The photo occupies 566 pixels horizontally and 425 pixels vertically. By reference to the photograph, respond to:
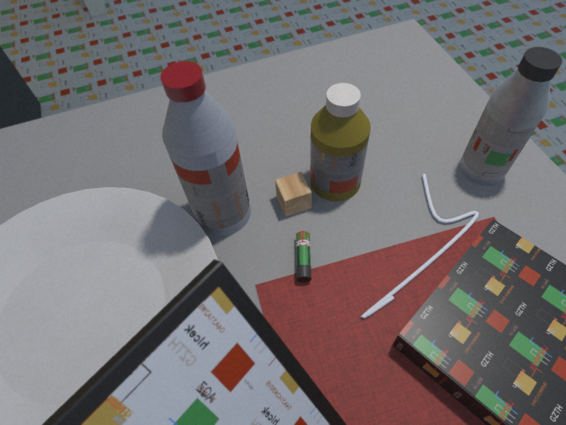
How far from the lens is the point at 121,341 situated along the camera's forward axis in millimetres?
373

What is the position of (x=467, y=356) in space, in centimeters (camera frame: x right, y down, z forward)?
(14.6, 11.4, 32.4)

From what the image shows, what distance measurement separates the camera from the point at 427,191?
44.5 centimetres

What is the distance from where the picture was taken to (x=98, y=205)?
17.41 inches

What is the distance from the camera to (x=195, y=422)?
20.6 cm

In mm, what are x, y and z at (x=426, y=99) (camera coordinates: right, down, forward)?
(187, -147, 531)

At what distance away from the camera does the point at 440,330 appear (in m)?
0.336

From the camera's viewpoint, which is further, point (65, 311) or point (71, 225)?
point (71, 225)

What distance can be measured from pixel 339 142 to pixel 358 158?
0.112 ft

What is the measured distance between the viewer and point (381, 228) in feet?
1.405

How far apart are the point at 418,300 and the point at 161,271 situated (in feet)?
0.814

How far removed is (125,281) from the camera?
0.405 m

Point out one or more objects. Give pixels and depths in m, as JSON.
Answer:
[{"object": "battery", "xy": [303, 256], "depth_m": 0.397}, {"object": "plate", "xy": [50, 303], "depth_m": 0.396}, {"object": "bottle", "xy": [339, 144], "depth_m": 0.377}]

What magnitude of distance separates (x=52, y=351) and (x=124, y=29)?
2.138m

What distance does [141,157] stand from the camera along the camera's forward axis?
0.498m

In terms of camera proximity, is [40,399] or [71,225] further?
[71,225]

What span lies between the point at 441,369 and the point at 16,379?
35.5cm
